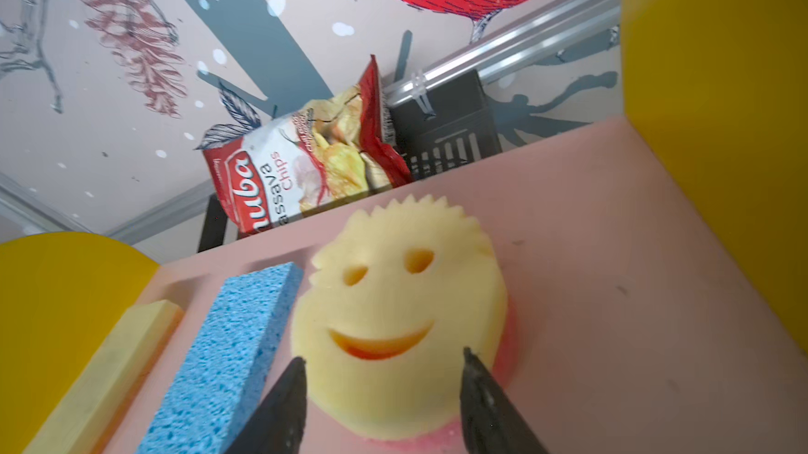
I want to know the distance between the gripper fingertips and the red chips bag at (278, 179).
It measures 0.291m.

